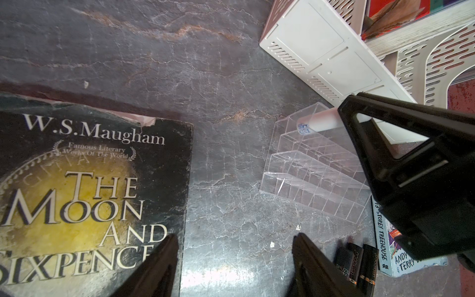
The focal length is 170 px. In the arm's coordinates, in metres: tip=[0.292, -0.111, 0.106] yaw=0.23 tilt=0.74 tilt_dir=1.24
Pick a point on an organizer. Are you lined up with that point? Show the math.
Organizer: at (314, 173)
Going straight down, the gripper lands at: (197, 209)
Offset right in the image ~ 0.176 m
Offset up in the image ~ 0.034 m
Image right, in the arm's axes = (cos(yaw), sin(yaw)) = (cos(0.23), sin(0.23)) = (0.974, 0.228)
Image up, in the arm's axes = (-sin(yaw), cos(yaw)) = (-0.228, 0.974)
Move = offset right * image right + offset up * image up = 0.176 * (0.974, 0.228) + 0.034 * (-0.228, 0.974) = (0.164, 0.073) m
Goal = tip + move = (0.292, -0.111) + (0.164, 0.073) = (0.456, -0.038) m
Length of the move = sqrt(0.164**2 + 0.073**2) = 0.180 m
Lined up (within 0.02 m)? 0.180 >= 0.02, so no
